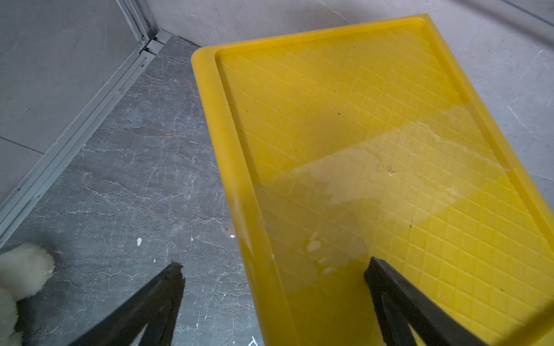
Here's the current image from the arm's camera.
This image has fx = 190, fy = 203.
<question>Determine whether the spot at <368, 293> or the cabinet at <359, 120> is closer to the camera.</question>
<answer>the spot at <368, 293></answer>
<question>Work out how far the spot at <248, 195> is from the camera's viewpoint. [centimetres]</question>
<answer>9.0cm</answer>
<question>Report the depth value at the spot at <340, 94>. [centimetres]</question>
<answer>12.0cm</answer>
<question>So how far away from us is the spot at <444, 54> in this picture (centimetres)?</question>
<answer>13.3cm</answer>
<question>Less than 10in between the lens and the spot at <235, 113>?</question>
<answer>yes</answer>
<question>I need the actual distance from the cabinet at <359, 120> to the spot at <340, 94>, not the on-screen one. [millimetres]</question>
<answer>19mm</answer>
